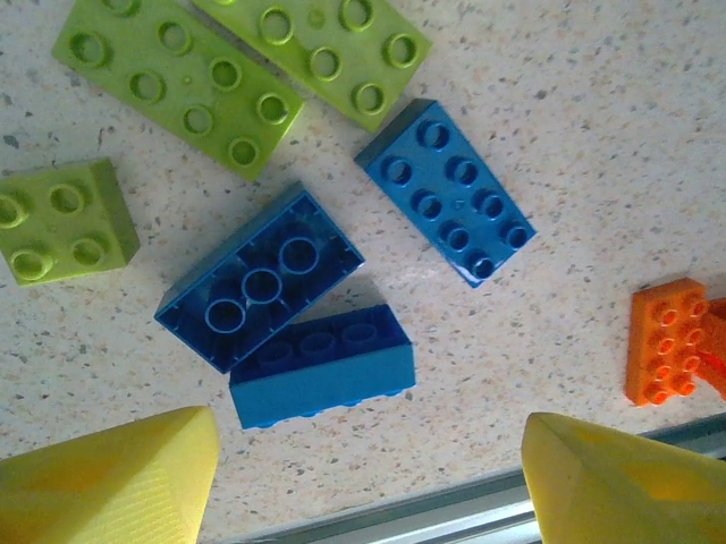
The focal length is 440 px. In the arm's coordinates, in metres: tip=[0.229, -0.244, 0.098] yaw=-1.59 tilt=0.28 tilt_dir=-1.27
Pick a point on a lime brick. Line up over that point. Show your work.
Lime brick: pixel (66, 227)
Going straight down, the gripper lands at: (321, 305)
Offset right in the picture ≈ -0.074 m
Offset up in the picture ≈ 0.032 m
Picture right, in the arm's axes = (cos(yaw), sin(yaw)) = (cos(-1.59), sin(-1.59)) = (-0.019, -1.000)
Picture up, in the arm's axes = (-sin(yaw), cos(yaw)) = (1.000, -0.019)
Move = offset right * picture right + offset up * picture up = -0.074 * (-0.019, -1.000) + 0.032 * (1.000, -0.019) = (0.033, 0.073) m
Goal = tip + move = (0.229, -0.244) + (0.033, 0.073) = (0.262, -0.171) m
Length of the move = sqrt(0.033^2 + 0.073^2) = 0.080 m
Lined up already (within 0.02 m)? 0.080 >= 0.02, so no
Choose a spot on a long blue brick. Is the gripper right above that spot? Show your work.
Long blue brick: pixel (344, 359)
Going straight down, the gripper lands at: (321, 305)
Offset right in the picture ≈ 0.005 m
Offset up in the picture ≈ -0.018 m
Picture right, in the arm's axes = (cos(yaw), sin(yaw)) = (cos(-1.59), sin(-1.59)) = (-0.019, -1.000)
Picture up, in the arm's axes = (-sin(yaw), cos(yaw)) = (1.000, -0.019)
Move = offset right * picture right + offset up * picture up = 0.005 * (-0.019, -1.000) + (-0.018) * (1.000, -0.019) = (-0.018, -0.005) m
Goal = tip + move = (0.229, -0.244) + (-0.018, -0.005) = (0.211, -0.249) m
Length of the move = sqrt((-0.018)^2 + (-0.005)^2) = 0.019 m
Lined up (within 0.02 m)? 0.019 < 0.02, so yes
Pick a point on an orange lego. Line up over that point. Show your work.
Orange lego: pixel (666, 312)
Going straight down, the gripper lands at: (321, 305)
Offset right in the picture ≈ 0.163 m
Offset up in the picture ≈ -0.028 m
Picture right, in the arm's axes = (cos(yaw), sin(yaw)) = (cos(-1.59), sin(-1.59)) = (-0.019, -1.000)
Picture up, in the arm's axes = (-sin(yaw), cos(yaw)) = (1.000, -0.019)
Move = offset right * picture right + offset up * picture up = 0.163 * (-0.019, -1.000) + (-0.028) * (1.000, -0.019) = (-0.031, -0.162) m
Goal = tip + move = (0.229, -0.244) + (-0.031, -0.162) = (0.198, -0.406) m
Length of the move = sqrt((-0.031)^2 + (-0.162)^2) = 0.165 m
Lined up already (within 0.02 m)? 0.165 >= 0.02, so no
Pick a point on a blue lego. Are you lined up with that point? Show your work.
Blue lego: pixel (422, 161)
Going straight down, the gripper lands at: (321, 305)
Offset right in the picture ≈ 0.035 m
Offset up in the picture ≈ 0.046 m
Picture right, in the arm's axes = (cos(yaw), sin(yaw)) = (cos(-1.59), sin(-1.59)) = (-0.019, -1.000)
Picture up, in the arm's axes = (-sin(yaw), cos(yaw)) = (1.000, -0.019)
Move = offset right * picture right + offset up * picture up = 0.035 * (-0.019, -1.000) + 0.046 * (1.000, -0.019) = (0.045, -0.036) m
Goal = tip + move = (0.229, -0.244) + (0.045, -0.036) = (0.274, -0.280) m
Length of the move = sqrt(0.045^2 + (-0.036)^2) = 0.058 m
Lined up (within 0.02 m)? 0.058 >= 0.02, so no
